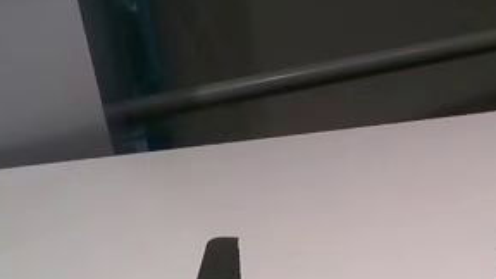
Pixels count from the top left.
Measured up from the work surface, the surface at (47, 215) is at 0.000 meters.
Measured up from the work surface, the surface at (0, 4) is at 0.110 meters.
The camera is 0.202 meters above the work surface.
